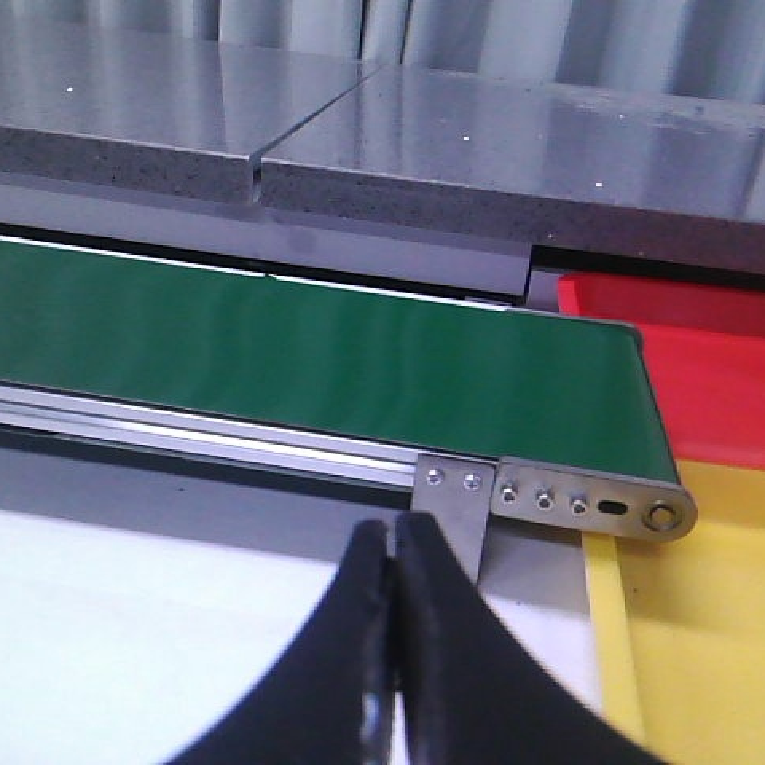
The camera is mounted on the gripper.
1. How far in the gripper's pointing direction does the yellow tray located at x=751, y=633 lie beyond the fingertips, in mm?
The axial distance from the jaws to the yellow tray located at x=751, y=633 is 181 mm.
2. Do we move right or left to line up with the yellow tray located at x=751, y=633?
The yellow tray located at x=751, y=633 lies to the gripper's right.
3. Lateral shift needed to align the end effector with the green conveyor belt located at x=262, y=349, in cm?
The lateral move that lines the hand up with the green conveyor belt located at x=262, y=349 is 6.7 cm left.
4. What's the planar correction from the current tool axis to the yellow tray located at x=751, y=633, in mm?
To line the gripper up with the yellow tray located at x=751, y=633 in its own frame, it should move 152 mm right and 157 mm down.
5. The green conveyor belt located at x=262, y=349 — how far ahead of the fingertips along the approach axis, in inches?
The axial distance from the jaws to the green conveyor belt located at x=262, y=349 is 10.6 in.
